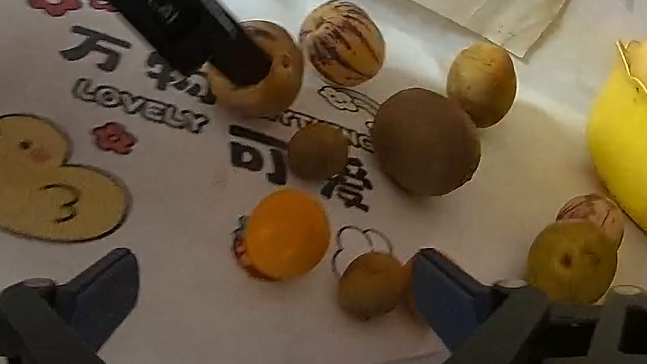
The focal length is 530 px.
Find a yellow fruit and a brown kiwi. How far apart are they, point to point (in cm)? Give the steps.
Yellow fruit: at (342, 42), depth ≈ 29.3 cm
Brown kiwi: at (425, 141), depth ≈ 25.9 cm
Difference across the image ≈ 6.6 cm
Depth difference = 29.3 − 25.9 = 3.4 cm
Distance = √(difference across the image² + depth difference²) = √(6.6² + 3.4²) = 7.4 cm
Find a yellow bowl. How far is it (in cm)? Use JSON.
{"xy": [646, 157], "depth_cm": 33.8}
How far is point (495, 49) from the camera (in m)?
0.35
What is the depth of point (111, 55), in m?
0.26
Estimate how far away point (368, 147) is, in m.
0.29
